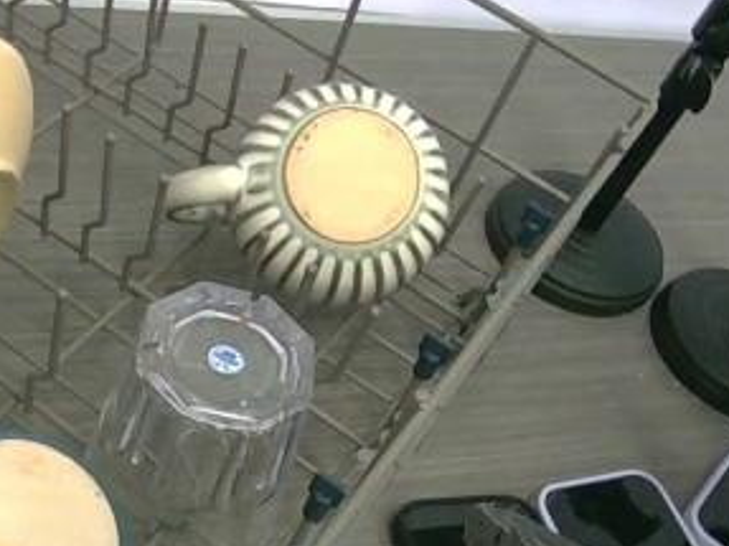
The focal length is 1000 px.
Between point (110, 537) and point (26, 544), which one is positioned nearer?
point (26, 544)

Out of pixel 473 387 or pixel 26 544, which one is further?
pixel 473 387

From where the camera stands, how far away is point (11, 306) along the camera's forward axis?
1.576ft

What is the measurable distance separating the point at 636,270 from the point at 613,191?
5.0 centimetres

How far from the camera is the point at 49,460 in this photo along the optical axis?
0.307 meters

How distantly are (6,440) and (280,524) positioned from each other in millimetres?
181

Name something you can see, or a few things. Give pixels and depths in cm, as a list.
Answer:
- blue round sticker (224, 364): 34.3 cm

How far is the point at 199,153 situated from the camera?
0.591 metres

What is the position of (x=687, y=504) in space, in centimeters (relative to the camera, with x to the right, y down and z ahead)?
(16.7, 12.2, 54.3)

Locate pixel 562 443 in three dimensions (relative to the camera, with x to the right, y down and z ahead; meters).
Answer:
(0.103, 0.091, 0.543)

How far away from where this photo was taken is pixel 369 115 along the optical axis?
1.445ft

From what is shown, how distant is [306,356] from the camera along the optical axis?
1.169 feet

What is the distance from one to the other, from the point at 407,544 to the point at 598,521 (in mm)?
103

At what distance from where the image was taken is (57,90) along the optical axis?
23.50 inches

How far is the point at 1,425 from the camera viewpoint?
43.5 centimetres

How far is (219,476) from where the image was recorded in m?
0.346

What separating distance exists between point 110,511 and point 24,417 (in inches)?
5.80

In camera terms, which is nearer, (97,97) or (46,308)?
(46,308)
